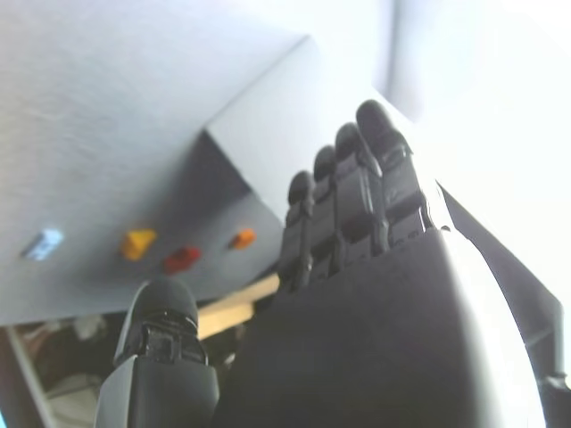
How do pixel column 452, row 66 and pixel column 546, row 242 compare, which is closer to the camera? pixel column 452, row 66
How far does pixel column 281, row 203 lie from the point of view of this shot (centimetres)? 25.5 centimetres
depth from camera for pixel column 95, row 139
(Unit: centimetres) 23.1 centimetres
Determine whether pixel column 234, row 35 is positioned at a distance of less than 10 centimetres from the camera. no
